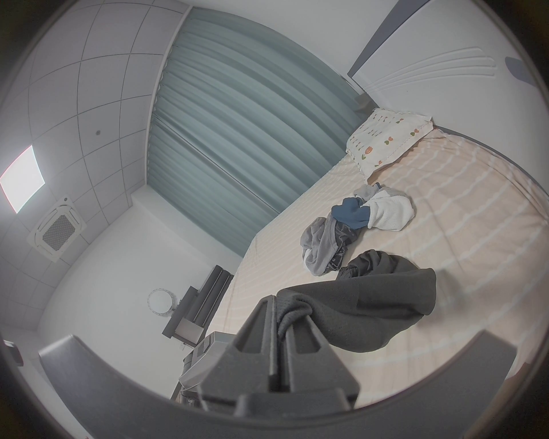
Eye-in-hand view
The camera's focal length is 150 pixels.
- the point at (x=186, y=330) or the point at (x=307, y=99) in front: the point at (x=307, y=99)
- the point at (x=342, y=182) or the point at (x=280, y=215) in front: the point at (x=342, y=182)
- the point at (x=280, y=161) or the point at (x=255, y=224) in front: the point at (x=280, y=161)
